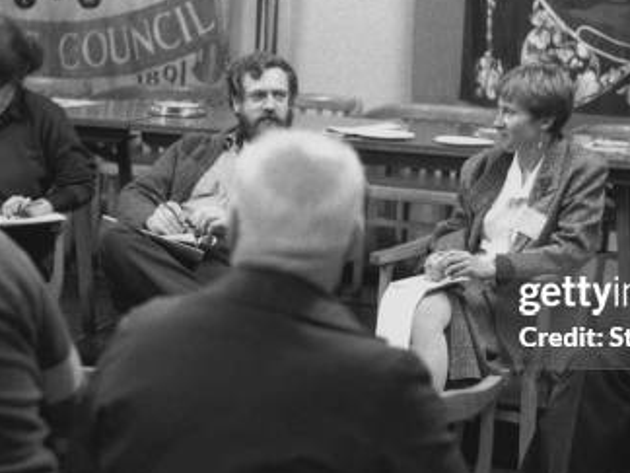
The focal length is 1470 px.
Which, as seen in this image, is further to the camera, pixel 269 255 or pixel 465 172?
pixel 465 172

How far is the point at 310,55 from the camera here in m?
6.71

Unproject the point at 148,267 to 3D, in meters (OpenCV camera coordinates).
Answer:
(-0.46, 0.09, 4.12)

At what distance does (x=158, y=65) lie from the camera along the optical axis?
22.3ft

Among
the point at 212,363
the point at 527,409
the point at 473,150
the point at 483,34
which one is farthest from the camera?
the point at 483,34

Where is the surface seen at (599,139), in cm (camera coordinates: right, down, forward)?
(103, -35, 527)

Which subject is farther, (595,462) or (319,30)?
(319,30)

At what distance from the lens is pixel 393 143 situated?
16.3 ft

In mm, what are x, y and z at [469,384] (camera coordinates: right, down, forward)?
(369, 353, 3504)

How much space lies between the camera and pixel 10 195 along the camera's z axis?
4.50m

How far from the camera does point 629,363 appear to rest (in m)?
3.03

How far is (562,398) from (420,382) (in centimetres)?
138

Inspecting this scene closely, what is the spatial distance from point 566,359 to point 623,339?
1.13ft

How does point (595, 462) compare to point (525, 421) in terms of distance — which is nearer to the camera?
point (595, 462)

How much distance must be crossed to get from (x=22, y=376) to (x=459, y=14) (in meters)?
4.49

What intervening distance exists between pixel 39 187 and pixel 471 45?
2312mm

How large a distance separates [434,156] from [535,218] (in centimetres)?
112

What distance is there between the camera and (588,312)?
11.7 feet

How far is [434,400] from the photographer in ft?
5.71

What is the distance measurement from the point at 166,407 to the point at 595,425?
56.3 inches

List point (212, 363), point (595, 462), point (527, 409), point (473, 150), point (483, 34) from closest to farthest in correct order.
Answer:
point (212, 363), point (595, 462), point (527, 409), point (473, 150), point (483, 34)

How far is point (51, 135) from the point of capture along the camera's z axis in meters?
4.54

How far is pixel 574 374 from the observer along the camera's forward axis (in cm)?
303
